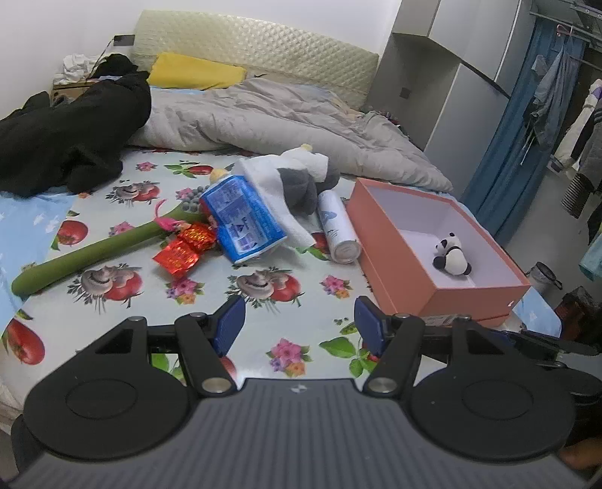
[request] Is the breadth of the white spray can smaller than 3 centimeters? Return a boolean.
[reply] False
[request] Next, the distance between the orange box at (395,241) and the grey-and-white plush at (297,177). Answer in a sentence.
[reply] The distance of the orange box from the grey-and-white plush at (297,177) is about 23 centimeters.
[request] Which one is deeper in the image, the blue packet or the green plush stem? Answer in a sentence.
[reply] When the green plush stem and the blue packet are compared by camera distance, the farther is the blue packet.
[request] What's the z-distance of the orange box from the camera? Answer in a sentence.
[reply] The photo places the orange box at a depth of 46 centimeters.
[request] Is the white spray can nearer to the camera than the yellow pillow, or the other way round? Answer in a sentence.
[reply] Comparing the yellow pillow with the white spray can, the nearer to the camera is the white spray can.
